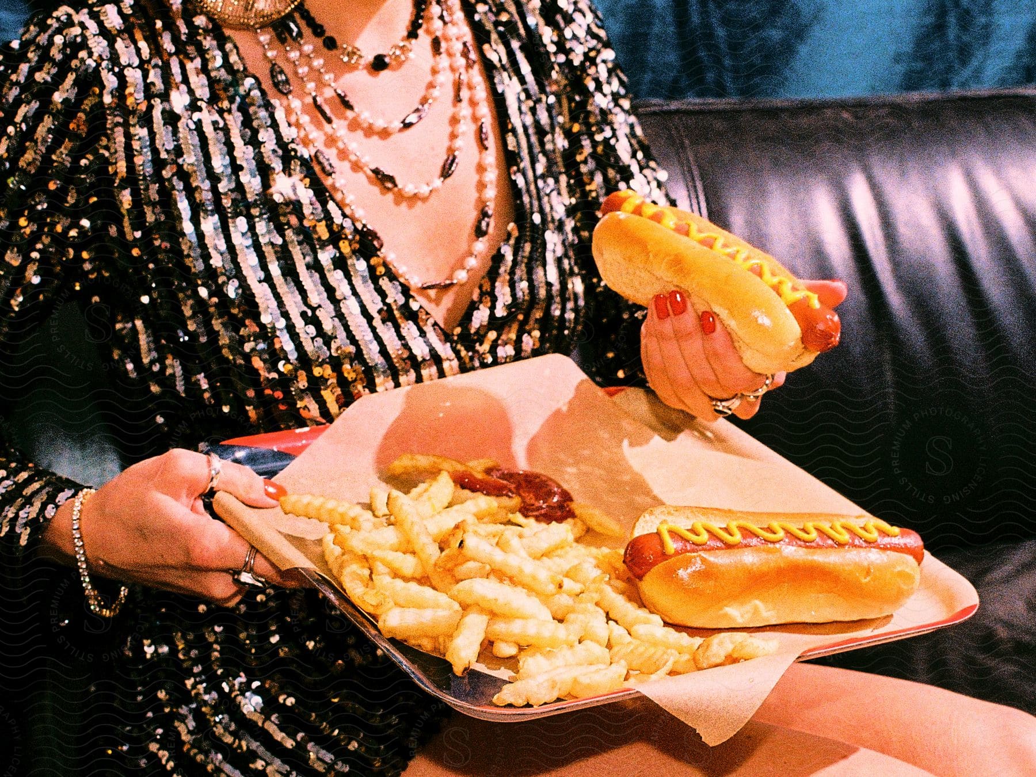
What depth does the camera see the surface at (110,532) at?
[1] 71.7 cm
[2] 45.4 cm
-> 1
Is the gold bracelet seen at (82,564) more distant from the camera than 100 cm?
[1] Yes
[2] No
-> 2
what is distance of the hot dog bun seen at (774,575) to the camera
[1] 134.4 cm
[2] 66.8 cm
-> 2
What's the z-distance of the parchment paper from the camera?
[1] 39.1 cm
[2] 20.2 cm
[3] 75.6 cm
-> 3
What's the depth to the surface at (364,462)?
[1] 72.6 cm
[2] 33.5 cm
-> 1
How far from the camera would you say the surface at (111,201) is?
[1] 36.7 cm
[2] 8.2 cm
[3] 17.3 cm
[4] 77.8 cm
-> 4
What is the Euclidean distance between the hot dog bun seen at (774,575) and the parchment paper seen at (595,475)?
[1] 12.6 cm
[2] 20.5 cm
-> 1
